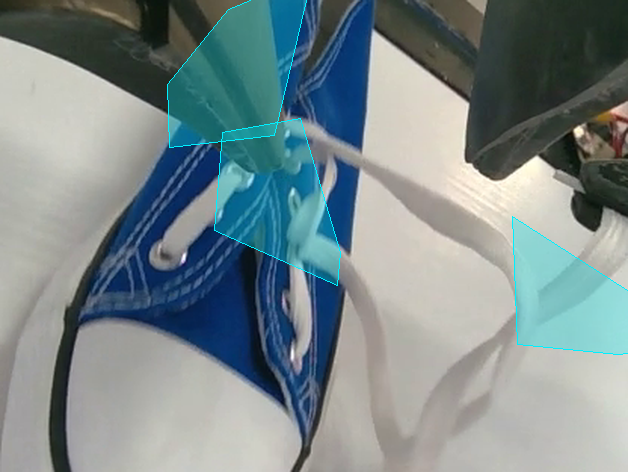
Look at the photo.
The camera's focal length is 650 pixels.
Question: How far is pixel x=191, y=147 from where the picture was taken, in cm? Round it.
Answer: Depth: 20 cm.

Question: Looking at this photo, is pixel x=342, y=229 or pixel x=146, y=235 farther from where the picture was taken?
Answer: The farther one is pixel x=342, y=229.

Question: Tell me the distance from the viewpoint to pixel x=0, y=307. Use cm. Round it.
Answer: That's 19 cm.

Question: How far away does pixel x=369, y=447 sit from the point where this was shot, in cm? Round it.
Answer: 24 cm.

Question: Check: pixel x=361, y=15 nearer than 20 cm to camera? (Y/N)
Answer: N

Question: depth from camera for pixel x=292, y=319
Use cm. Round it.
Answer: Pixel x=292, y=319 sits about 20 cm away.

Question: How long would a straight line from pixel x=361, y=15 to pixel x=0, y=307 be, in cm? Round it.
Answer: They're about 19 cm apart.

